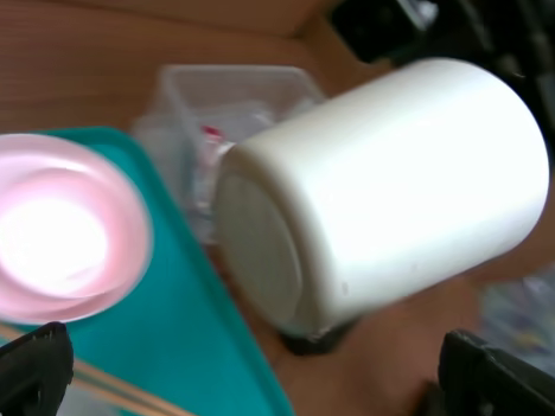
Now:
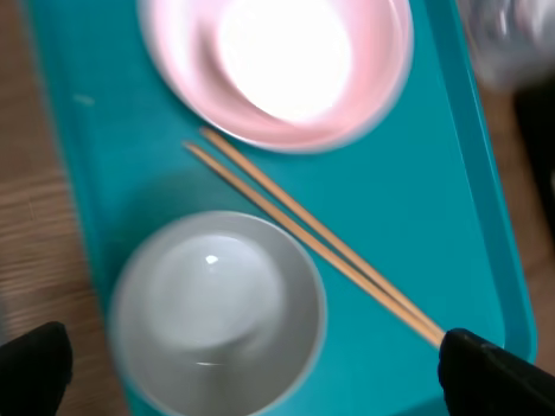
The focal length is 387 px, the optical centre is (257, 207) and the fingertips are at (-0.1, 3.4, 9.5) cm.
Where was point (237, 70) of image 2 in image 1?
[17, 267]
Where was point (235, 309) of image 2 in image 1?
out of view
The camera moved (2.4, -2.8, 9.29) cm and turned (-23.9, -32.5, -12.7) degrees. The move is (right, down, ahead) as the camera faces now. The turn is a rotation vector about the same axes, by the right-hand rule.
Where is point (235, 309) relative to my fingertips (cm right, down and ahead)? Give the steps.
In image 1: out of view, so can't triangulate
Depth by eye ≈ 26.4 cm
Right of the camera = (x - centre x) × depth / focal length = (235 - 257) × 26.4 / 387 = -1.5 cm
Down from the camera = (y - centre y) × depth / focal length = (309 - 207) × 26.4 / 387 = 7.0 cm
From the fingertips = (right, down, depth) - fingertips = (-1.5, 7.0, 26.4) - (-0.1, 3.4, 9.5) = (-1.4, 3.6, 16.9) cm
Between the fingers? no
